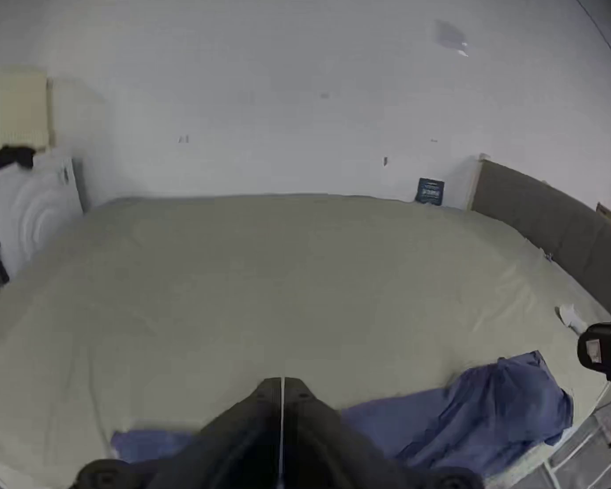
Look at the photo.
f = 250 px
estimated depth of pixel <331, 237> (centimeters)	71
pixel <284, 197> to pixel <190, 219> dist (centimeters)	42
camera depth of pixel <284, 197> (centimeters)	107
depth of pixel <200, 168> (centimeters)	108
